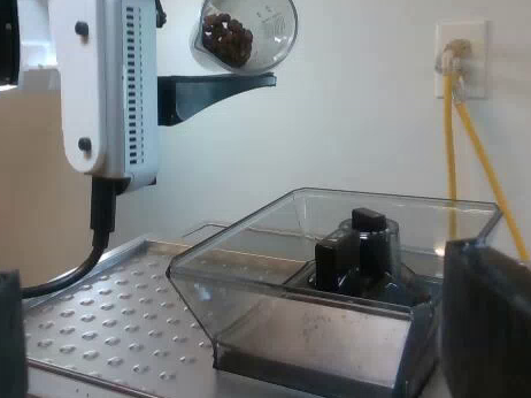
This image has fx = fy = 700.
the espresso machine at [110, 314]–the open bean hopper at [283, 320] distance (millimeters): 150
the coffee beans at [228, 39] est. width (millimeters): 30
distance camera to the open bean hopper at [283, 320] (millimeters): 337
